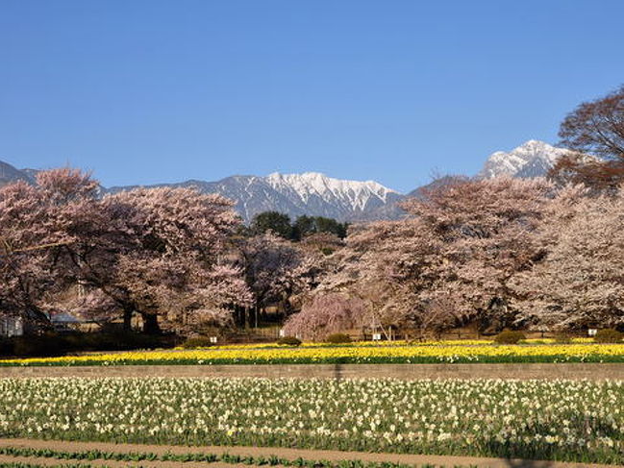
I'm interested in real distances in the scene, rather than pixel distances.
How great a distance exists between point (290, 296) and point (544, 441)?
46834 mm

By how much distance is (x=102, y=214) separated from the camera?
42.9 m

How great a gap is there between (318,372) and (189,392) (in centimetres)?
387

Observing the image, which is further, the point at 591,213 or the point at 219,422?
the point at 591,213

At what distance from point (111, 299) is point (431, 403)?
33027 millimetres

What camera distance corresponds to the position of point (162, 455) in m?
10.9

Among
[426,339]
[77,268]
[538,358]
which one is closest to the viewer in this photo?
[538,358]

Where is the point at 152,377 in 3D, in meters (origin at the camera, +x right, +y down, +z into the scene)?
(-4.57, 4.10, 21.95)

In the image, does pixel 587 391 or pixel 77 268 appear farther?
pixel 77 268

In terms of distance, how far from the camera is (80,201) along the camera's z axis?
42.4m

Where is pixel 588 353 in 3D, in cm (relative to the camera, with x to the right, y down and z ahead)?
(772, 333, 2140)

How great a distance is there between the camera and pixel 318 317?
131ft

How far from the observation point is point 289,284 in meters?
55.7

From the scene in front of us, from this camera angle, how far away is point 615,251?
120 feet

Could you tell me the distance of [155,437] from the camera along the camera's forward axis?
40.3 feet

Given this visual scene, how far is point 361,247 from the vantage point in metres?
49.3

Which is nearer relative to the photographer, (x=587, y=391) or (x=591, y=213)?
(x=587, y=391)

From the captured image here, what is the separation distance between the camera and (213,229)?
46777 millimetres

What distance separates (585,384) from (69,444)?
37.3 ft

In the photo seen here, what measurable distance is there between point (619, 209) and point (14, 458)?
108 ft

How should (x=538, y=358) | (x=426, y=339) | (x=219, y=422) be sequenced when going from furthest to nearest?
1. (x=426, y=339)
2. (x=538, y=358)
3. (x=219, y=422)

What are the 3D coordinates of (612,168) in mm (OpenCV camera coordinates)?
(19659, -4270, 50106)

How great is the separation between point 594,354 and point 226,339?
22.4 meters
